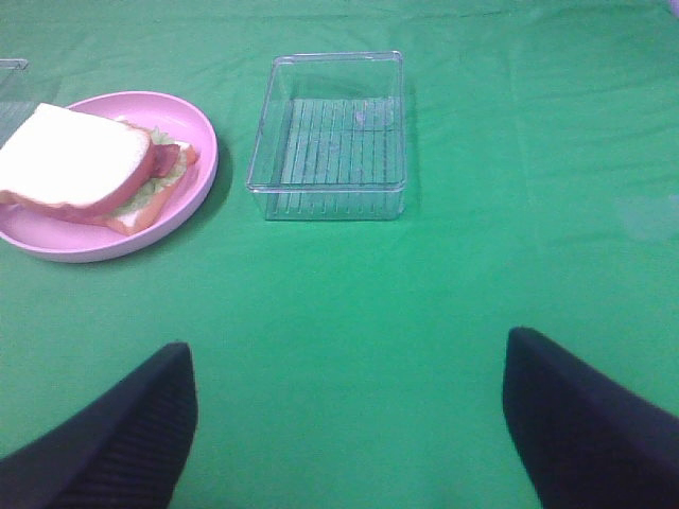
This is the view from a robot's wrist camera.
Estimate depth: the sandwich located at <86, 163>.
45.7 cm.
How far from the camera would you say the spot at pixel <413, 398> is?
36.0 cm.
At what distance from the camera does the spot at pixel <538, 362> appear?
10.1 cm.
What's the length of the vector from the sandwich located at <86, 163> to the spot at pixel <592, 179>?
44.1 cm.
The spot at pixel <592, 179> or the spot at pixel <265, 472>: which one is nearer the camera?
The spot at pixel <265, 472>.
